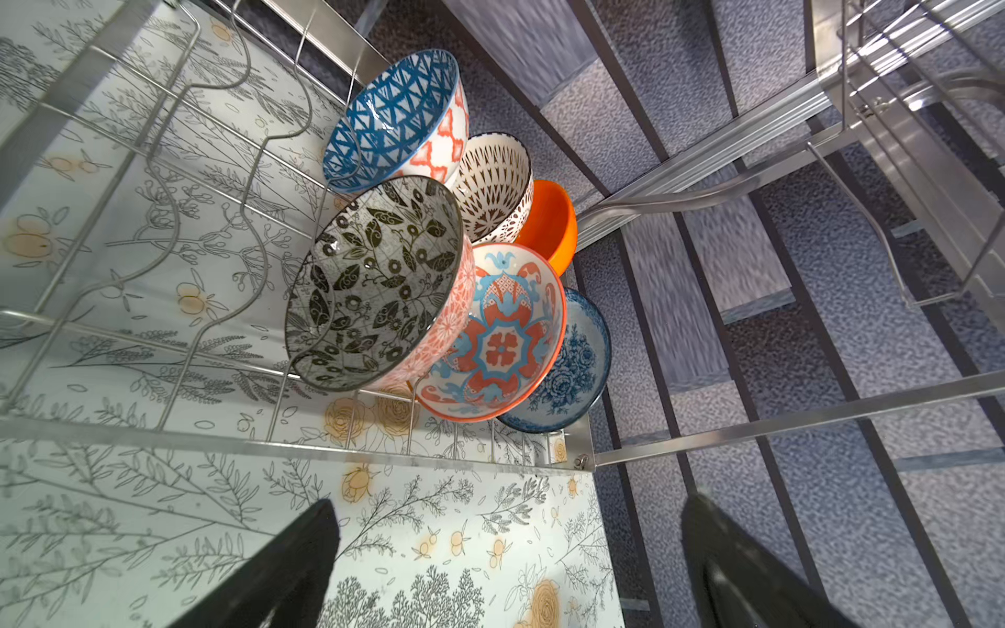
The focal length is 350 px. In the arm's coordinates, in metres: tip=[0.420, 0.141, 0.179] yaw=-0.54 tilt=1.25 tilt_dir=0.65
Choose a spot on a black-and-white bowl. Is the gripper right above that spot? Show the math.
Black-and-white bowl: pixel (375, 283)
Spot straight below the gripper: (279, 546)
Error right in the picture ≈ -0.011 m, after correcting for the viewing angle (in raw pixels, the point is right of the landing spot)
Error up in the picture ≈ 0.130 m
Picture right, in the arm's axes = (cos(yaw), sin(yaw)) = (cos(-0.54), sin(-0.54)) = (0.858, -0.514)
Picture up, in the arm's axes = (-sin(yaw), cos(yaw)) = (0.514, 0.858)
Move = error right × picture right + error up × picture up = -0.011 × (0.858, -0.514) + 0.130 × (0.514, 0.858) = (0.057, 0.117) m
Target = tip + move = (0.420, 0.141) + (0.057, 0.117) = (0.477, 0.258) m
Distance to move = √(0.057² + 0.117²) = 0.130 m
Lined up (within 0.02 m)? 0.130 ≥ 0.02, so no
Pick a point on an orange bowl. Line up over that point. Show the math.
Orange bowl: pixel (549, 228)
Spot straight below the gripper: (279, 546)
Error right in the picture ≈ 0.126 m
Error up in the picture ≈ 0.259 m
Picture right, in the arm's axes = (cos(yaw), sin(yaw)) = (cos(-0.54), sin(-0.54)) = (0.858, -0.514)
Picture up, in the arm's axes = (-sin(yaw), cos(yaw)) = (0.514, 0.858)
Move = error right × picture right + error up × picture up = 0.126 × (0.858, -0.514) + 0.259 × (0.514, 0.858) = (0.241, 0.157) m
Target = tip + move = (0.420, 0.141) + (0.241, 0.157) = (0.661, 0.298) m
Distance to move = √(0.241² + 0.157²) = 0.288 m
Lined up already (within 0.02 m)? 0.288 ≥ 0.02, so no
